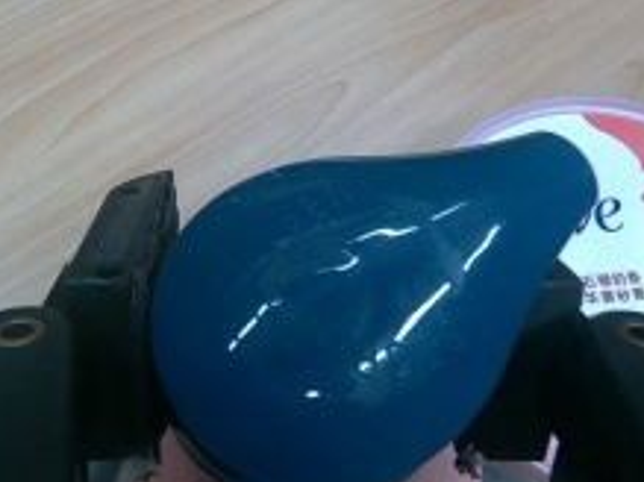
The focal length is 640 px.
| the point at (242, 409) depth estimate | 7.3 centimeters |
| the glossy blue drop-shaped cap @ (363, 307) distance from lens | 7.5 centimeters |
| point-to-point distance the glossy blue drop-shaped cap @ (363, 307)–the point at (327, 45) | 20.3 centimeters |
| nearest pick (the point at (286, 86), the point at (330, 295)) | the point at (330, 295) |
| dist the point at (295, 136) to the point at (363, 77) | 3.8 centimeters |
| est. distance the point at (336, 7) to the point at (330, 295) | 21.8 centimeters |
| range the point at (242, 409) to the point at (286, 86) | 19.4 centimeters |
| depth of the point at (295, 136) | 24.2 centimeters |
